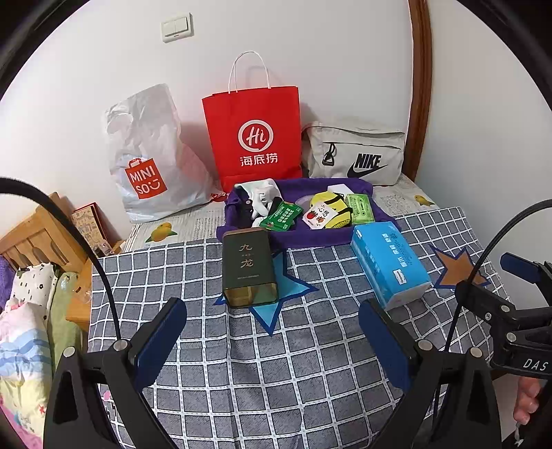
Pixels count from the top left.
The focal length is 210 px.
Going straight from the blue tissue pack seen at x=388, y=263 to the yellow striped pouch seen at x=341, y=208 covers 6.9 inches.
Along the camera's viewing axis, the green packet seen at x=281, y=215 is 17.6 inches out.
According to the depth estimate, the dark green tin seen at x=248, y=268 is 12.1 inches from the camera.
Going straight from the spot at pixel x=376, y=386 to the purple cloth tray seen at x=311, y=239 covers 11.2 inches.
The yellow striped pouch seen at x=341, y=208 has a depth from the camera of 17.1 inches.
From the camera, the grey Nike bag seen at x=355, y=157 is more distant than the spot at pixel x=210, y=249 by 4.2 inches.
